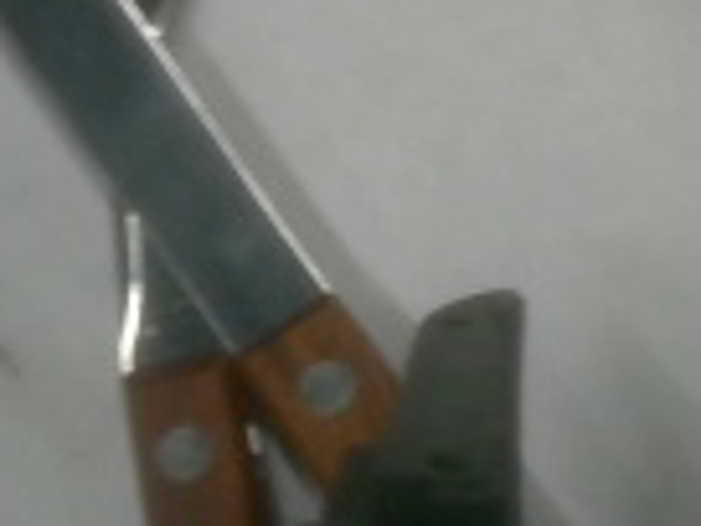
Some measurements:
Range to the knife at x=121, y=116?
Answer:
137 millimeters
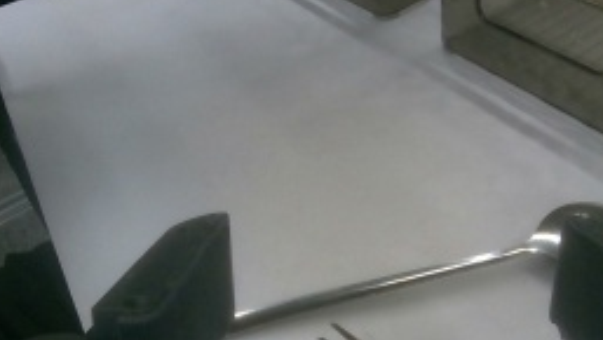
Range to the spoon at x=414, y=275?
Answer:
201 millimeters
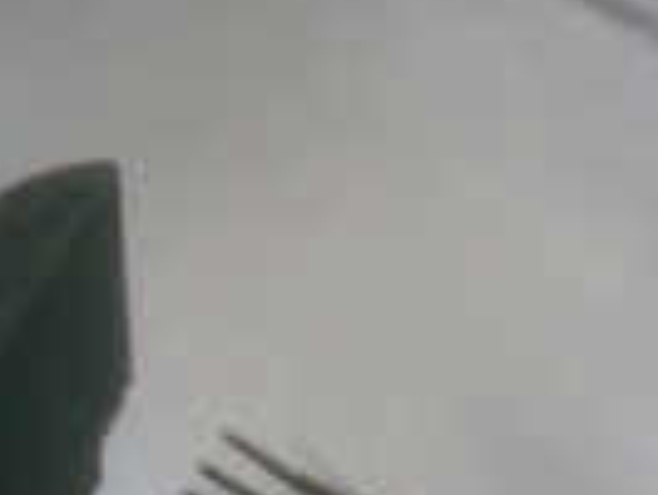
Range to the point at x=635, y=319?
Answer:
208 millimeters
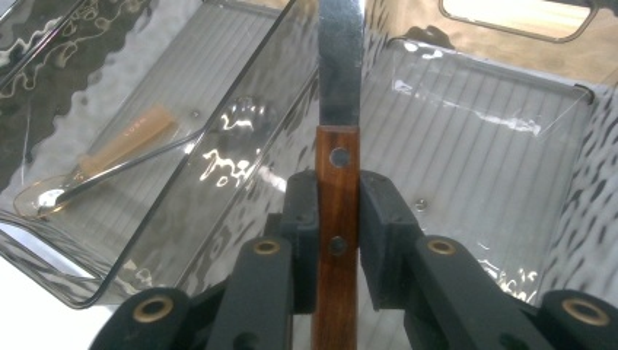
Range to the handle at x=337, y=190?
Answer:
84 millimeters
